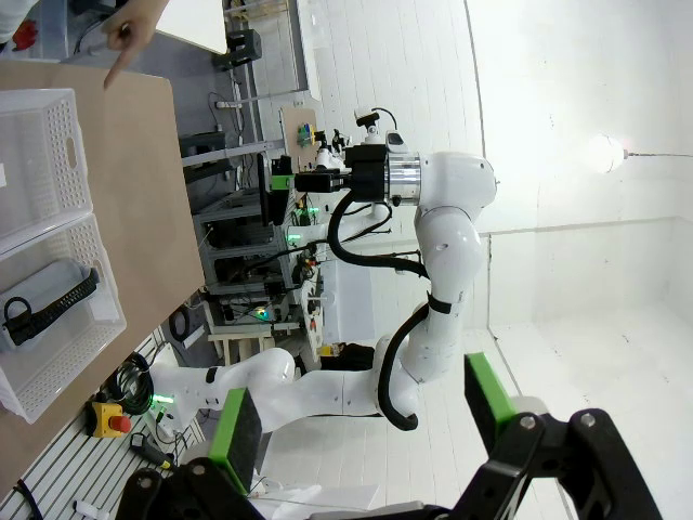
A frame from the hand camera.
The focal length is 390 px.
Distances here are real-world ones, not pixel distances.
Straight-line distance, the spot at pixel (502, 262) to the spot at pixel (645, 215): 1.75 m.
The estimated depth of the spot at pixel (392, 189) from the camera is 0.63 m.
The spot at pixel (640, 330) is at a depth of 3.17 m.
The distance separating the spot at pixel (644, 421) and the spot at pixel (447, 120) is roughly 3.11 m.
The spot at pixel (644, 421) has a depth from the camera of 2.18 m.
